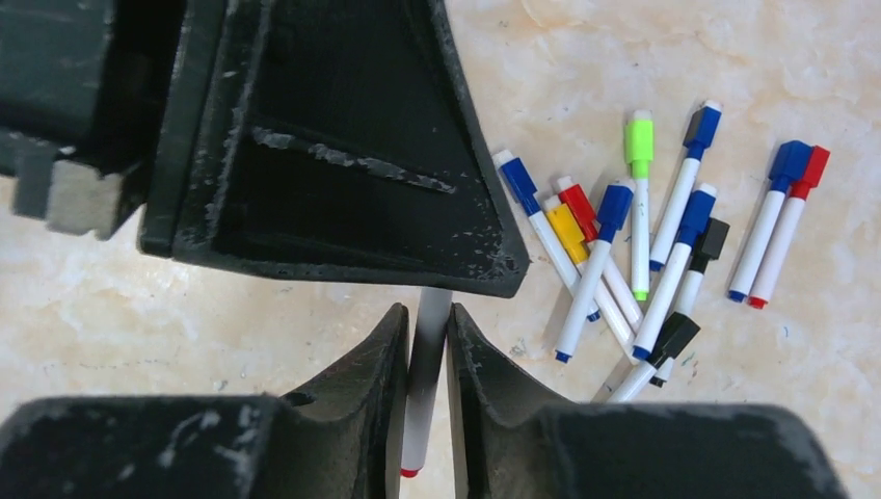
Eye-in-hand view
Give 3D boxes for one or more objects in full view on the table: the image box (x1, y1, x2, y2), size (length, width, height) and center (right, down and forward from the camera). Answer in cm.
1. blue marker: [633, 184, 717, 360]; [10.9, 1.4, 2.0]; [13.4, 1.1, 26.1] cm

